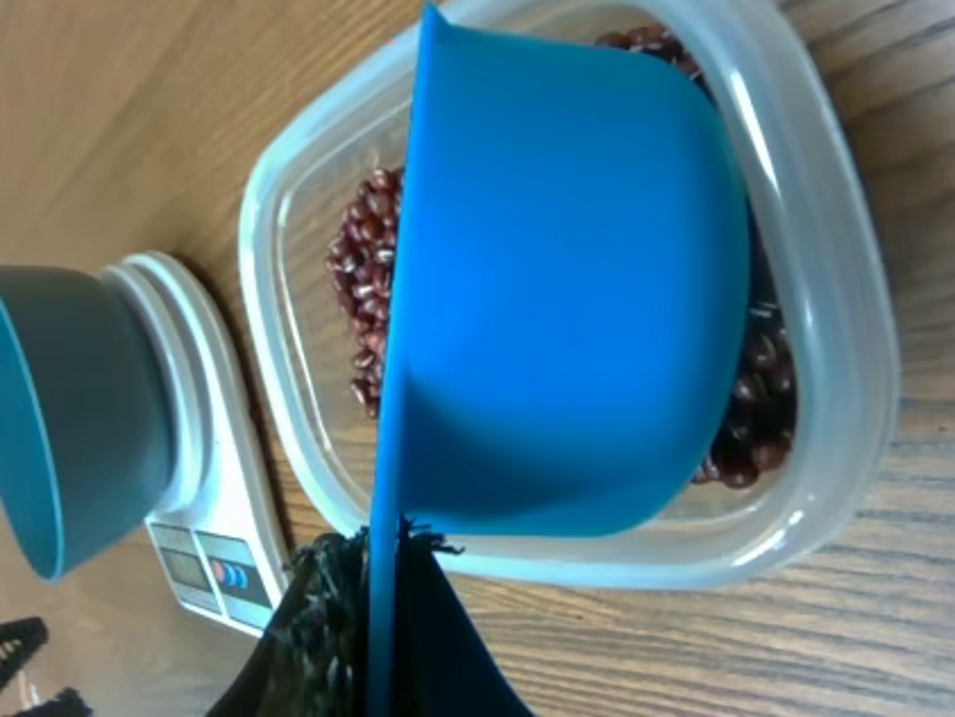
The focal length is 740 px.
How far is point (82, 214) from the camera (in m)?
0.54
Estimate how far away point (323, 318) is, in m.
0.23
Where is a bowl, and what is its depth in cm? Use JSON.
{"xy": [64, 380], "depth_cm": 32.2}
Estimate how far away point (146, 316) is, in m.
0.37
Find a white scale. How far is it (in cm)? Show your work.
Position in the image: (209, 523)
Endpoints: (144, 255), (239, 628)
Size in pixels = sqrt((239 - 144)**2 + (628 - 255)**2) = 385 px
Physical size ~ 21.6 cm
Depth = focal length * physical size / size in pixels = 740 * 21.6 / 385 = 41.5 cm
